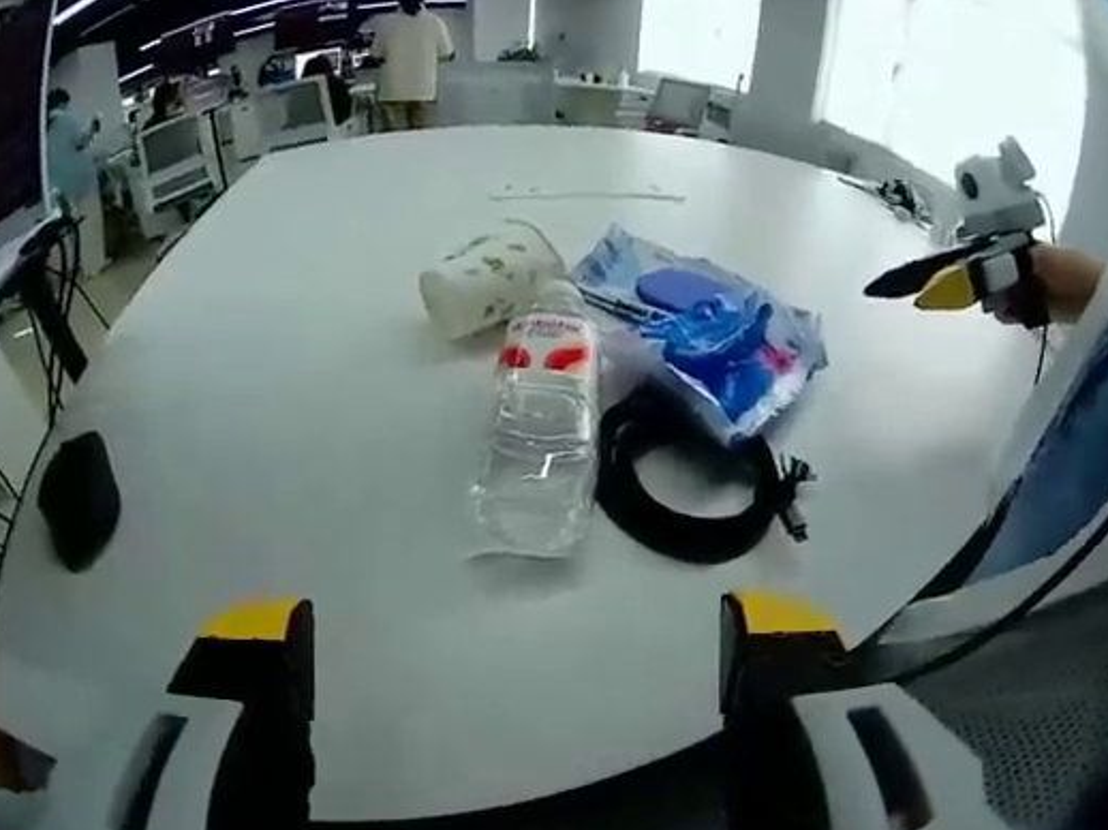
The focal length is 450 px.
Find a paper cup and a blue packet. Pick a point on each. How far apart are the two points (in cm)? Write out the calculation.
Paper cup: pixel (482, 285), depth ≈ 27.8 cm
Blue packet: pixel (739, 354), depth ≈ 25.7 cm
Difference in the image plane ≈ 16.6 cm
Depth difference = 27.8 - 25.7 = 2.1 cm
Distance = √(difference in the image plane² + depth difference²) = √(16.6² + 2.1²) = 16.7 cm
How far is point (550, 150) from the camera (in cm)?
75.6
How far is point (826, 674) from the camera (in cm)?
6.3
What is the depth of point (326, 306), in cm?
34.1
